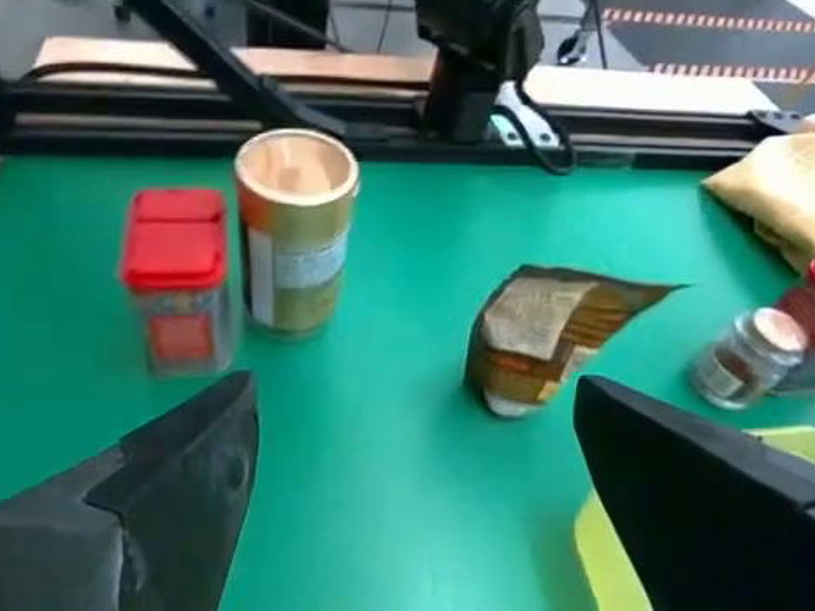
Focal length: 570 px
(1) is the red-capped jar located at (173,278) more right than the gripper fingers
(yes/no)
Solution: No
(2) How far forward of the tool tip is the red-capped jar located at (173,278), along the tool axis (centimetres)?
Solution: 16 centimetres
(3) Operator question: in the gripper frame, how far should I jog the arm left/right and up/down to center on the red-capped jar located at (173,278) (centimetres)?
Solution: Left by 10 centimetres; down by 3 centimetres
